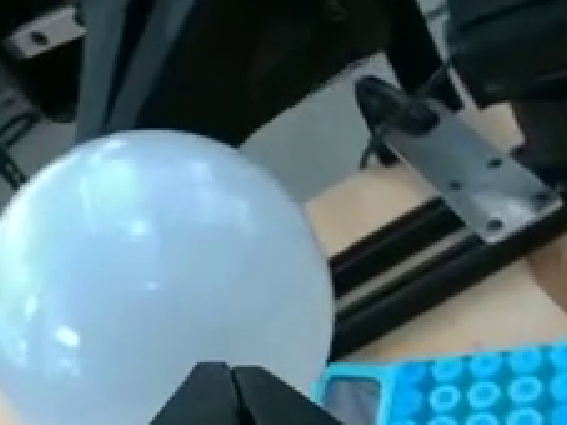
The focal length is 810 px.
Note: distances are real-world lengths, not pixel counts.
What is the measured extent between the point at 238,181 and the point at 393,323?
1.257ft

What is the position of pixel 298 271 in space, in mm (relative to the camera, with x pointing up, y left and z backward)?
(-10, -2, -135)

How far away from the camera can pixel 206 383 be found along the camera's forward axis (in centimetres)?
9.7

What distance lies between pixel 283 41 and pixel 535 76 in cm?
31.1

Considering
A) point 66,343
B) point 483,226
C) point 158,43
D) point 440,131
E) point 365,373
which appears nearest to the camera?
point 66,343

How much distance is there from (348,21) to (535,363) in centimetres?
26.8

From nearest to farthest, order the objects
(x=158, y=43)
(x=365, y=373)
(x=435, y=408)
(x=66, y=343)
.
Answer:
(x=66, y=343), (x=158, y=43), (x=435, y=408), (x=365, y=373)

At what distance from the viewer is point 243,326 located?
0.421ft

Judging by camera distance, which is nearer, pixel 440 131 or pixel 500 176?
pixel 500 176

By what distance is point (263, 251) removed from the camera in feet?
0.433

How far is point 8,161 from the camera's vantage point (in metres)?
2.735

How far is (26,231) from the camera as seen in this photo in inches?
5.16

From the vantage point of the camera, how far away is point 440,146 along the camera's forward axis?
1.957 feet

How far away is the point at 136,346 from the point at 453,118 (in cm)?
51.5

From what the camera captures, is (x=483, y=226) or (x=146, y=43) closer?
(x=146, y=43)

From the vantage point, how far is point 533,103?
49.5 cm

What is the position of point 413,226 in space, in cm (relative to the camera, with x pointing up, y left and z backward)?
(-1.0, -8.2, -54.7)

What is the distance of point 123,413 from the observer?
0.125m

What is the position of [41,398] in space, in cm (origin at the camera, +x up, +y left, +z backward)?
(-3.0, 3.9, -12.5)

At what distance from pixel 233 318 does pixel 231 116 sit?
6.5 centimetres

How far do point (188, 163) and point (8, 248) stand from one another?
0.110 feet

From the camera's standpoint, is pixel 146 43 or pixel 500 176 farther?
pixel 500 176

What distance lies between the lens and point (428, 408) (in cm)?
41.9
